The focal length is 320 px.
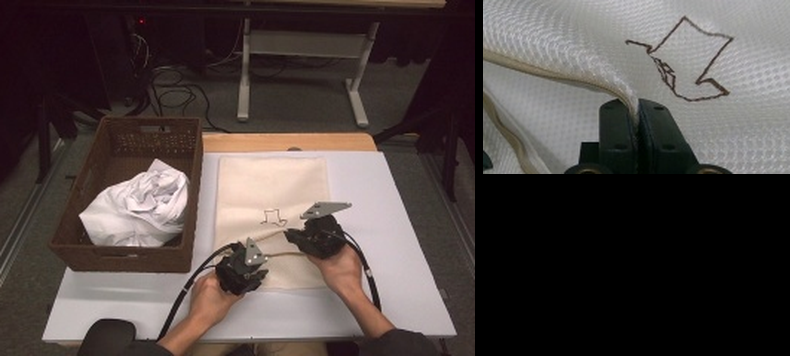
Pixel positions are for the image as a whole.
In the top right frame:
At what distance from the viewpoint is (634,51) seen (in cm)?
20.1

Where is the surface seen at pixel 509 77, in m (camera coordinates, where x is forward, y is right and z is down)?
(0.170, -0.071, -0.005)

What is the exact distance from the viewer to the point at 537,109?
0.165 metres

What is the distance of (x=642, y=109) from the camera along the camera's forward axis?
4.05 inches

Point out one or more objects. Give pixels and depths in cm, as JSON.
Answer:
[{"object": "dark arrow drawing", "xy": [689, 60], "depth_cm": 20.3}]

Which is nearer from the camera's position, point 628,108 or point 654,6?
point 628,108

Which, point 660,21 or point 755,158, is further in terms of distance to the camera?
point 660,21

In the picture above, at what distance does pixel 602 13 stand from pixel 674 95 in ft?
0.254

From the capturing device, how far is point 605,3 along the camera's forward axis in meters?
0.226

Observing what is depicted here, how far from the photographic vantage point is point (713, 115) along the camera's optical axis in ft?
0.596

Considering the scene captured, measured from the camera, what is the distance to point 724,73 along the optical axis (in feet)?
0.644

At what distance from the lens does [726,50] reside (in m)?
0.207

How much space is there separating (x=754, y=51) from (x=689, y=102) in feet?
0.175

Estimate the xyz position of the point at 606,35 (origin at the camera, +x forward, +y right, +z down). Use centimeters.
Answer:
(20.4, -1.9, -3.3)

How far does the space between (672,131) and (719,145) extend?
0.284ft

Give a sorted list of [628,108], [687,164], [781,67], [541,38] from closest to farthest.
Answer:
[687,164], [628,108], [541,38], [781,67]

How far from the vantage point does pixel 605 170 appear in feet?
0.236

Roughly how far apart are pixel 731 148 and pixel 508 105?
4.78 inches
